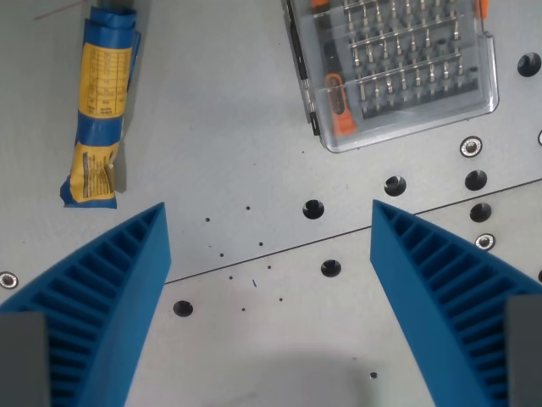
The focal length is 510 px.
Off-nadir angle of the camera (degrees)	25 degrees
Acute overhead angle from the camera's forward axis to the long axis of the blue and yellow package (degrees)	17 degrees
